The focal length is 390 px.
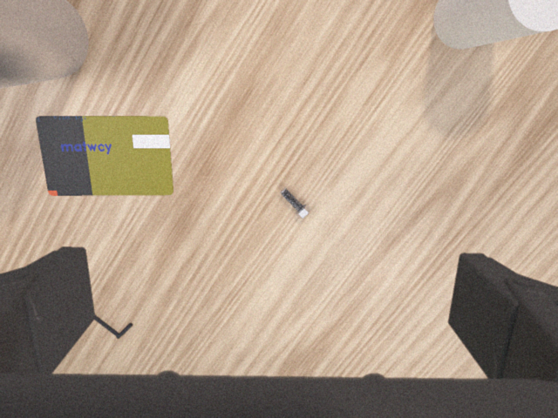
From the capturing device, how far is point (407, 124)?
26.6cm

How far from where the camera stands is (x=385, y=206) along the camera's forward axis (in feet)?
0.93

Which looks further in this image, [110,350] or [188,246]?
[110,350]

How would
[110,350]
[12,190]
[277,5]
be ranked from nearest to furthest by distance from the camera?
[277,5]
[12,190]
[110,350]

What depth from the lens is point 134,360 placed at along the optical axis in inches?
12.32

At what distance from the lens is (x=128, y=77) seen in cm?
25.1

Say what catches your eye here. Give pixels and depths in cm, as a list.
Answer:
- bolt (296, 204): 27.2 cm
- cylinder (492, 20): 19.1 cm
- card (105, 155): 26.4 cm
- hex key (112, 329): 30.1 cm

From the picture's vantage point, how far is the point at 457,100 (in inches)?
10.32

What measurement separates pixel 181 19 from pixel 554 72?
24.4 cm

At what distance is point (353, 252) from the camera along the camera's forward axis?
292 mm

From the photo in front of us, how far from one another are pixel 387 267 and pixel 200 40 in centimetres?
20.6

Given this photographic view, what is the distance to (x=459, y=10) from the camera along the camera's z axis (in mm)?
215

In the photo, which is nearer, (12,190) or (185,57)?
(185,57)

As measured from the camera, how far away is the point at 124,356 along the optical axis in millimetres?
311

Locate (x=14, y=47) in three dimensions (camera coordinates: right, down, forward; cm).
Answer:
(-11.0, -6.7, 16.3)

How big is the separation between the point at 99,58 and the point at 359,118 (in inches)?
6.77

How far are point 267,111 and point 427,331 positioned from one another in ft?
0.70

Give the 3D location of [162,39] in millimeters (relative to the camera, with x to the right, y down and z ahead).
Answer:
(-73, -106, 245)
